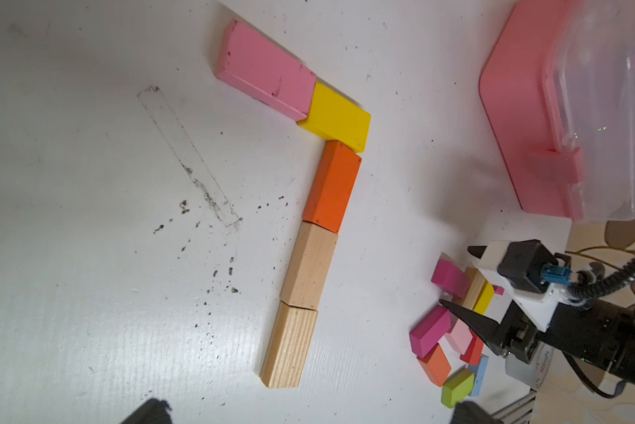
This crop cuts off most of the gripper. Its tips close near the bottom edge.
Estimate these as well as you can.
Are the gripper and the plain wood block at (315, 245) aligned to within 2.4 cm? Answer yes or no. yes
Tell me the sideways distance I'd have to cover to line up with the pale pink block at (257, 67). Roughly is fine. left 3 cm
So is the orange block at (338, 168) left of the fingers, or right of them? right
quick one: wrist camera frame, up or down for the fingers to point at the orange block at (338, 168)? up
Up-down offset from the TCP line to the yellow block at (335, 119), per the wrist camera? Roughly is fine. up 7 cm
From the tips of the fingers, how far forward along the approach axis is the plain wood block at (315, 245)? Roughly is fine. ~14 cm
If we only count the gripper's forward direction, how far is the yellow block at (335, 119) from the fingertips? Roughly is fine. ~17 cm
